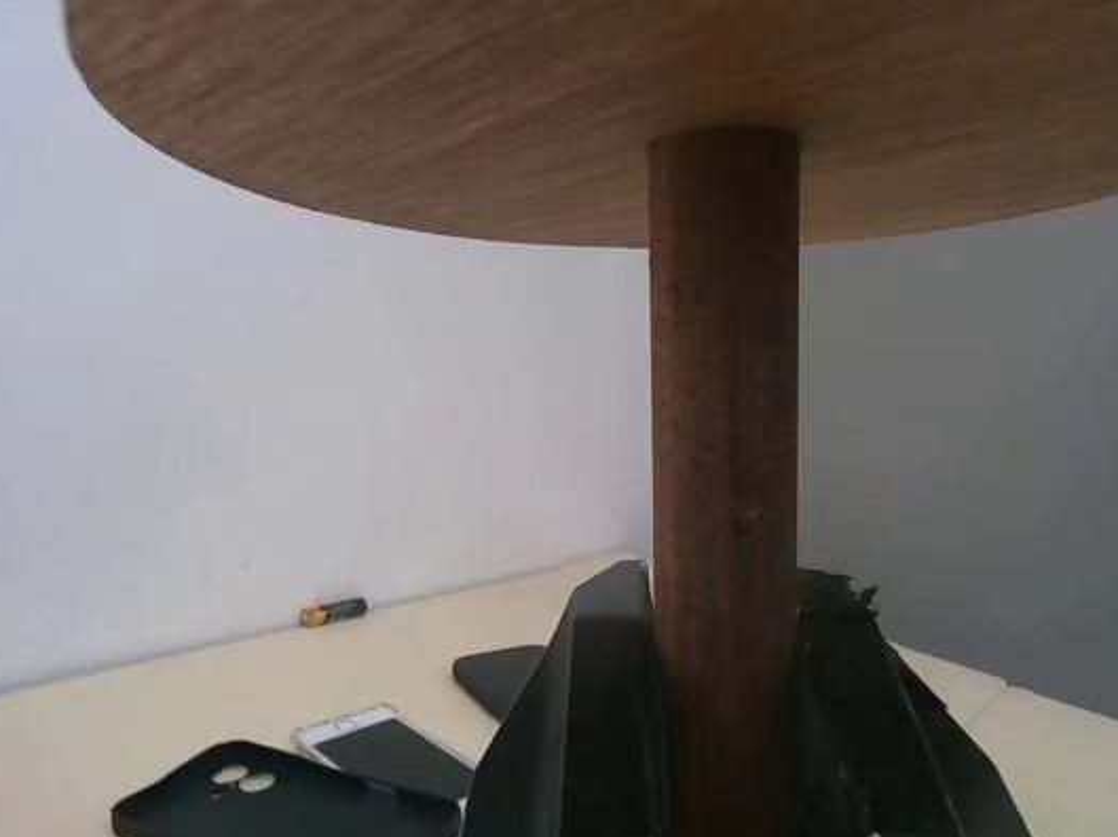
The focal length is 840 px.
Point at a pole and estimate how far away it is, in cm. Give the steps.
Pixel: (728, 381)
Opposite edges: (654, 570), (795, 570)
Span in the image = 795 - 654 = 141 px
Actual span ≈ 1.2 cm
Depth = focal length × actual span / span in the image = 840 × 1.2 / 141 = 7.1 cm
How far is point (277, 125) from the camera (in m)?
0.074
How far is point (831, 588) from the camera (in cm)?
8.2
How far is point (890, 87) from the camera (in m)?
0.064
